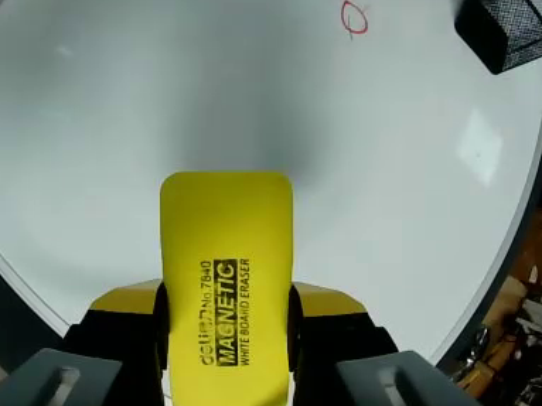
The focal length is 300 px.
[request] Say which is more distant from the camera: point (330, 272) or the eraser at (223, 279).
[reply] point (330, 272)
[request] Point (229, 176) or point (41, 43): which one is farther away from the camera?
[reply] point (41, 43)
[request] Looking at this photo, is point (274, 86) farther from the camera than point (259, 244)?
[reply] yes
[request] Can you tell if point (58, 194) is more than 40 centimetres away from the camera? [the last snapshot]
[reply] no
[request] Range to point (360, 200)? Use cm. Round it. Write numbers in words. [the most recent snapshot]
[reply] twenty-one centimetres
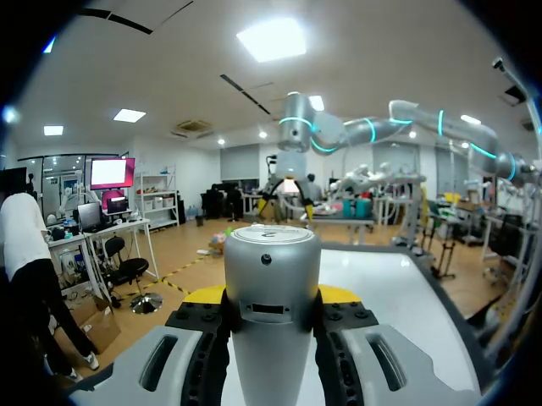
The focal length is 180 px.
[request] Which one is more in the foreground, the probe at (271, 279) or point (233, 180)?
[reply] the probe at (271, 279)
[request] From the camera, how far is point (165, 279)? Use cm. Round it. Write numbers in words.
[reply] one hundred seventy-five centimetres
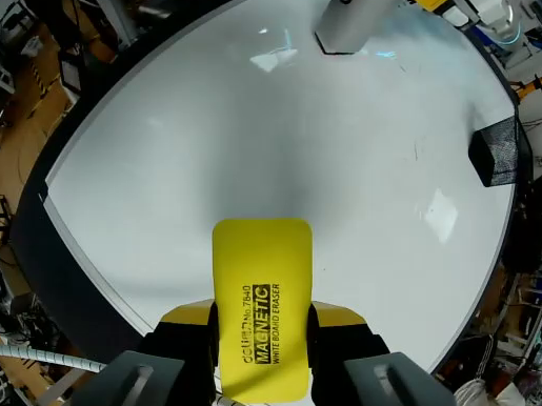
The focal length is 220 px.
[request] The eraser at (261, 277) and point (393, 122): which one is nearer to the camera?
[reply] the eraser at (261, 277)
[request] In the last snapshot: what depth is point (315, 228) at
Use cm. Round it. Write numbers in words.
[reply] twenty centimetres
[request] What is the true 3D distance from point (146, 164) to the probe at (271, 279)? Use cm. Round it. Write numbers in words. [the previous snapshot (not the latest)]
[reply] five hundred twenty-two centimetres
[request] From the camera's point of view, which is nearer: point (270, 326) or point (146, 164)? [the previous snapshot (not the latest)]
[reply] point (270, 326)
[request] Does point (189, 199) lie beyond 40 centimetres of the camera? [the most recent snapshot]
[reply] no
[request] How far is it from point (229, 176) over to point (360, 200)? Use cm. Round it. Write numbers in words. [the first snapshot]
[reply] fourteen centimetres
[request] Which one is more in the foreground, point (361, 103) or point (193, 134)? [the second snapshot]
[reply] point (361, 103)
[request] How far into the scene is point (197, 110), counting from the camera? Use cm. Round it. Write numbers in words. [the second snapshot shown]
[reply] two hundred ninety centimetres
